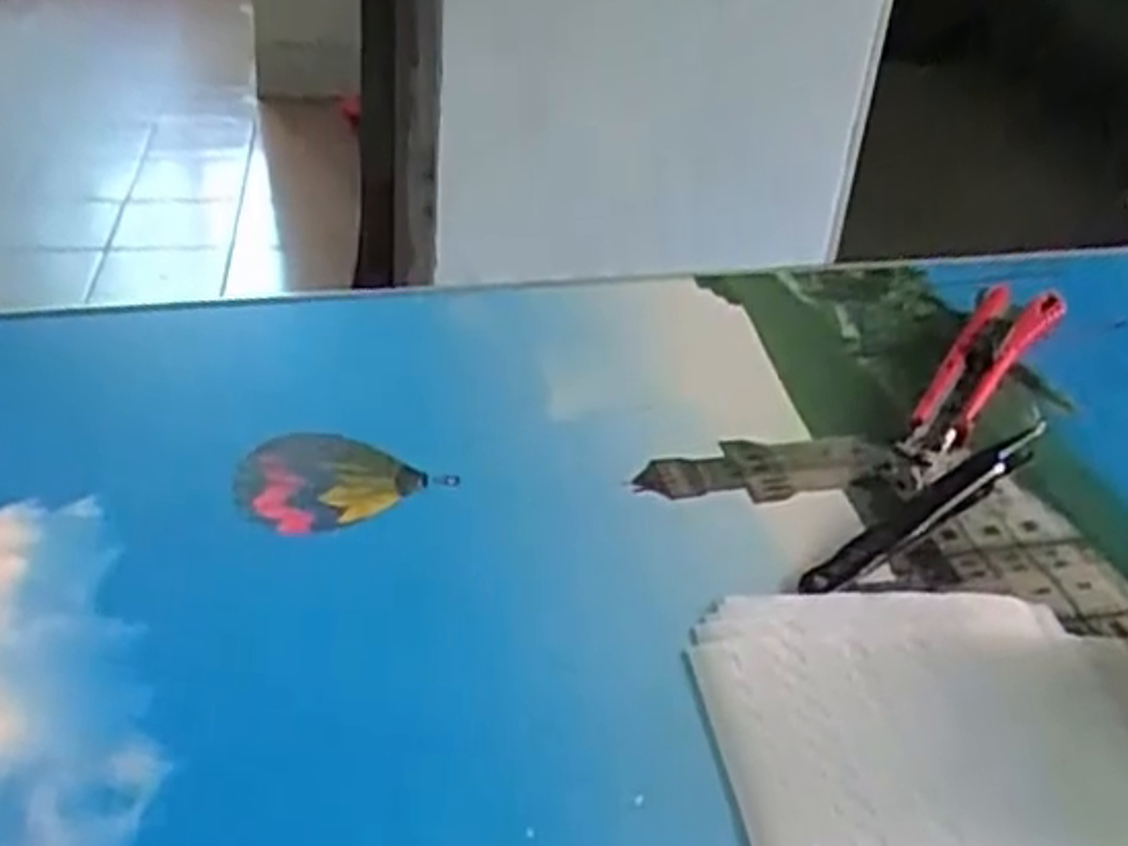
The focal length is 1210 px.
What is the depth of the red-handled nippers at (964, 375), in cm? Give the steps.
Opposite edges: (1048, 290), (901, 492)
Physical span parallel to the image plane ≈ 8.6 cm
Span in pixels = √((1048 - 901)² + (492 - 290)²) = 250 px
Depth = focal length · physical span / span in pixels = 1210 · 8.6 / 250 = 41.6 cm
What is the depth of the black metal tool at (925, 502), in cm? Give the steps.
Opposite edges: (802, 593), (1046, 424)
Physical span parallel to the image plane ≈ 8.7 cm
Span in pixels = √((1046 - 802)² + (593 - 424)²) = 297 px
Depth = focal length · physical span / span in pixels = 1210 · 8.7 / 297 = 35.4 cm
